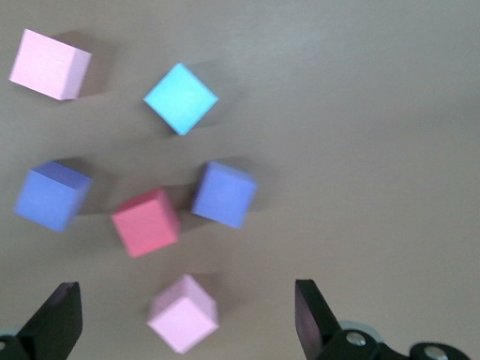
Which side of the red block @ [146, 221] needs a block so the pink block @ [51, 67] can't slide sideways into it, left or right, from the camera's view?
left
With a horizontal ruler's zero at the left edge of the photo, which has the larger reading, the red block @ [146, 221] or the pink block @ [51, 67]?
the red block
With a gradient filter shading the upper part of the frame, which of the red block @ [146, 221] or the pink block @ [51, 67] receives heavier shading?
the pink block
